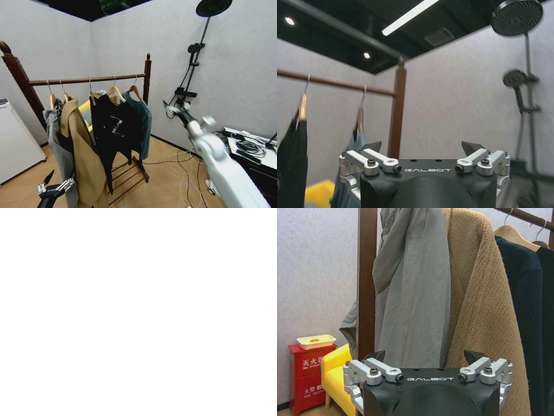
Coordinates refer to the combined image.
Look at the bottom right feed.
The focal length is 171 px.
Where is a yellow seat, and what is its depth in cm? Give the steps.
Location: (337, 375)
Edge pixels: (335, 350), (340, 407)
Span in pixels = sqrt((340 - 335)^2 + (407 - 350)^2) = 57 px
True span: about 51.3 cm
Distance = focal length * true span / span in pixels = 171 * 51.3 / 57 = 153.9 cm
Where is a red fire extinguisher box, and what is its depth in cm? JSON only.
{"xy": [305, 381], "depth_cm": 150.4}
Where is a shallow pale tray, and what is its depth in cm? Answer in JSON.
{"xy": [316, 341], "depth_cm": 157.2}
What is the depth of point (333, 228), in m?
1.72
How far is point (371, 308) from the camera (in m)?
0.38
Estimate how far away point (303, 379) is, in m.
1.49
